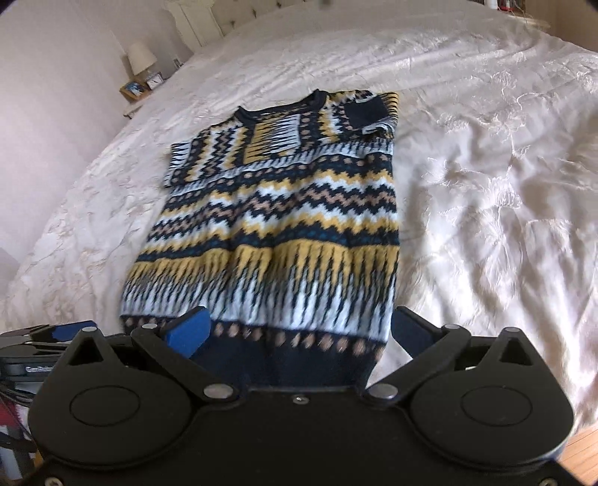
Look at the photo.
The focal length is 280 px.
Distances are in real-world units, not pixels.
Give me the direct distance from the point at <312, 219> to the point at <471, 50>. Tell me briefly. About 63.5cm.
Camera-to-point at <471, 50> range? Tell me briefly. Maybe 45.1cm.
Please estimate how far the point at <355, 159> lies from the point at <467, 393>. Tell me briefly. Straight line: 32.4cm.
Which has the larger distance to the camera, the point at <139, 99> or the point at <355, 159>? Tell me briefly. The point at <139, 99>, I'd say.
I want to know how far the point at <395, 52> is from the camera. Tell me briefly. Roughly 53.5cm.
